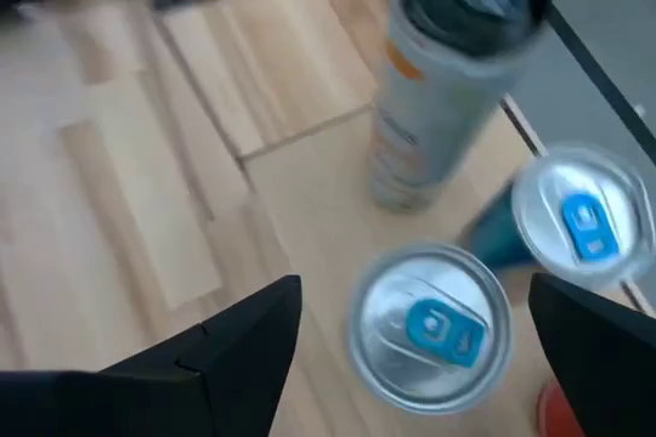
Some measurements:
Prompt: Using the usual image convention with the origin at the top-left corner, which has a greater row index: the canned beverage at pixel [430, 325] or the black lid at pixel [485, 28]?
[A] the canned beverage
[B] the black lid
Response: [A]

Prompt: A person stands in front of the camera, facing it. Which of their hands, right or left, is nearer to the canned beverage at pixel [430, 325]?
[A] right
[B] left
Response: [B]

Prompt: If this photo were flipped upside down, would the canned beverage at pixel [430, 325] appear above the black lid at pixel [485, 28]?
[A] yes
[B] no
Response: [A]

